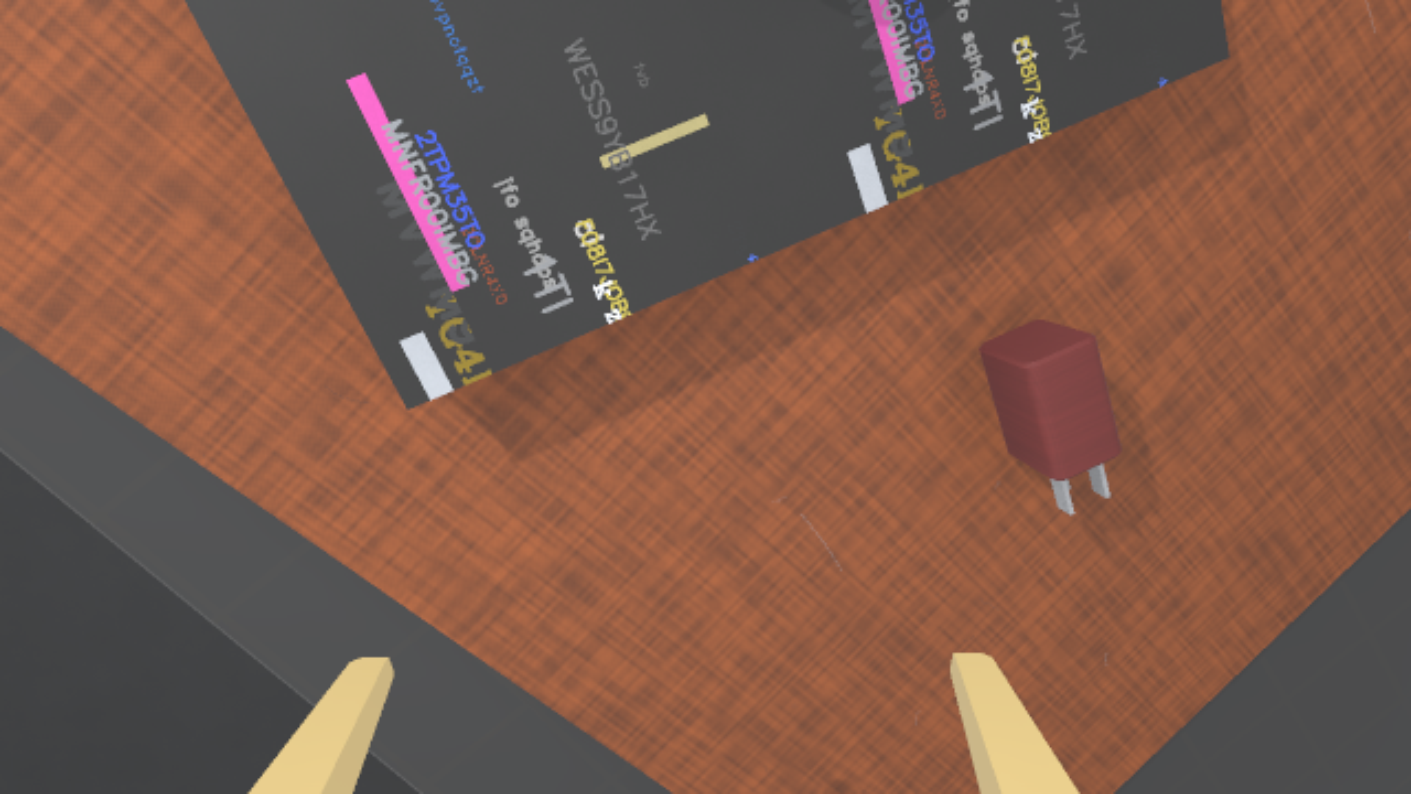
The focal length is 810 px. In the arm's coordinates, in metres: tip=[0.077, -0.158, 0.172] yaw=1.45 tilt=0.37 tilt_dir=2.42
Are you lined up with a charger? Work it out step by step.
Charger: at (1052, 402)
Going straight down, the gripper lands at: (615, 457)
Error right in the image: about 0.122 m
Error up in the image: about 0.015 m
Image right, in the arm's axes = (cos(yaw), sin(yaw)) = (cos(1.45), sin(1.45)) = (0.121, 0.993)
Image up, in the arm's axes = (-sin(yaw), cos(yaw)) = (-0.993, 0.121)
Move = error right * image right + error up * image up = 0.122 * (0.121, 0.993) + 0.015 * (-0.993, 0.121) = (0.000, 0.123) m
New position = tip + move = (0.077, -0.158) + (0.000, 0.123) = (0.077, -0.035) m
Length of the move = sqrt(0.000^2 + 0.123^2) = 0.123 m
Lined up (within 0.02 m)? 0.123 >= 0.02, so no
